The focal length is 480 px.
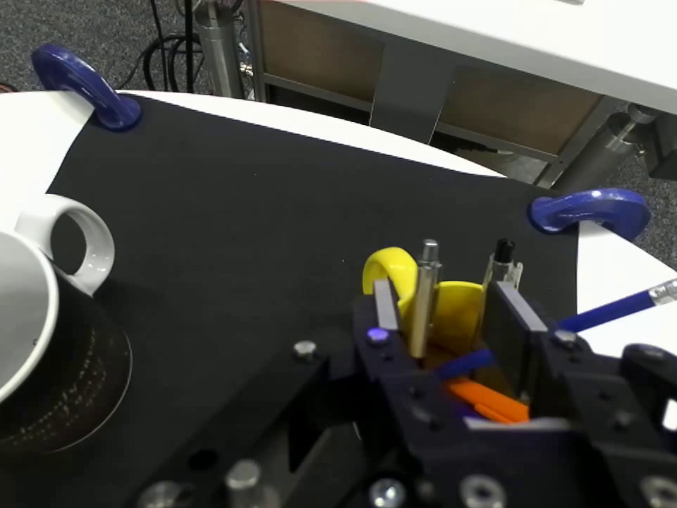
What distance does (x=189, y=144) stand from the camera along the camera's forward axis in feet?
1.186

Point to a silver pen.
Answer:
(425, 295)

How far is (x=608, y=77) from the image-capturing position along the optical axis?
1.324 feet

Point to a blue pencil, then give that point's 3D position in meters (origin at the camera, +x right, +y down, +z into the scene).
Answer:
(615, 310), at (0.103, 0.021, 0.178)

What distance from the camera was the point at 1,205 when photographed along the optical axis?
1.087ft

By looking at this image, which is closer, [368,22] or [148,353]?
[148,353]

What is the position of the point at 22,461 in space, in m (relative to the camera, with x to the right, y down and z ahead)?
(-0.170, 0.112, 0.263)

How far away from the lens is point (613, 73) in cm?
39.9

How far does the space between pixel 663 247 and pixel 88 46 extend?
5.443 feet

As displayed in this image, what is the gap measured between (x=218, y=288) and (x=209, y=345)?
0.038 metres

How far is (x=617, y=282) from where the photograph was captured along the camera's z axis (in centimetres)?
33.5

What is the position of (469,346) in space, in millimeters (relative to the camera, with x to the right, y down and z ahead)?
(66, 47, 243)

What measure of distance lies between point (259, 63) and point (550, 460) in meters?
0.763

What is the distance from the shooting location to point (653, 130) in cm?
44.7

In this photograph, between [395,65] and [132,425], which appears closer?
[132,425]

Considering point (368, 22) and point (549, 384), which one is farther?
point (368, 22)

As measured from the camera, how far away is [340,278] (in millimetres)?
322

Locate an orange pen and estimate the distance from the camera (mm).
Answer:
(493, 404), 205 mm

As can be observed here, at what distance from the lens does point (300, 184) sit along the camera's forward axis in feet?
1.158

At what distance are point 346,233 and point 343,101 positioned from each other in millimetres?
491
